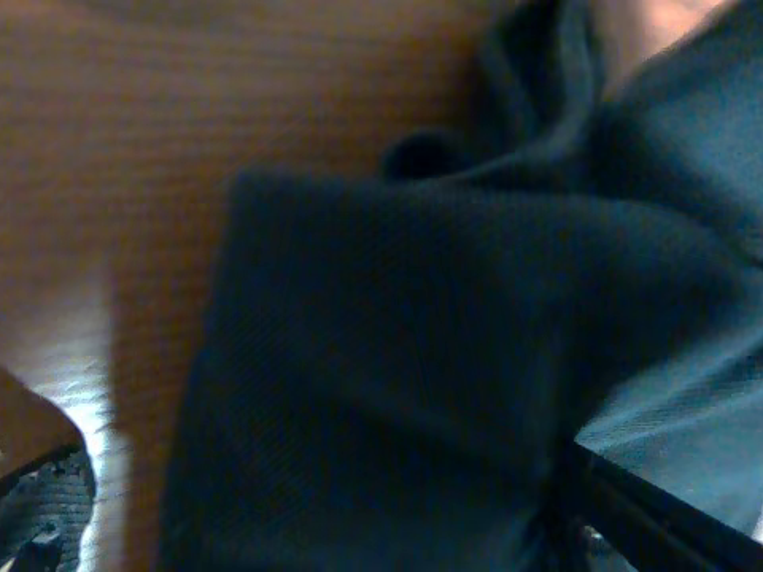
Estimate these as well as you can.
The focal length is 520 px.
fingertips to the fabric at 525,296 along approach axis (cm) = 1.5
offset from gripper axis to the fabric at 525,296 (cm) = 4.0 to the right and 2.8 up
